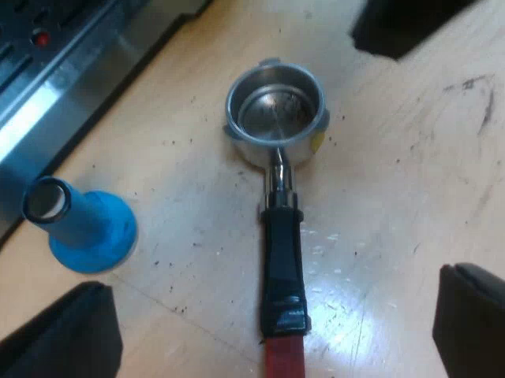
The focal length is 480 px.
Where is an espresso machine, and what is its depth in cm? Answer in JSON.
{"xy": [72, 72], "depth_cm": 27.6}
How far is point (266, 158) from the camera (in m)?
0.288
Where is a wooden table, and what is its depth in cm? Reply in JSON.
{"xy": [410, 173], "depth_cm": 30.5}
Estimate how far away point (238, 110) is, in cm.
30.4
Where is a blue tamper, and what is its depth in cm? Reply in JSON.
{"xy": [87, 228], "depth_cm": 25.4}
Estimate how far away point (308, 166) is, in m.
0.308
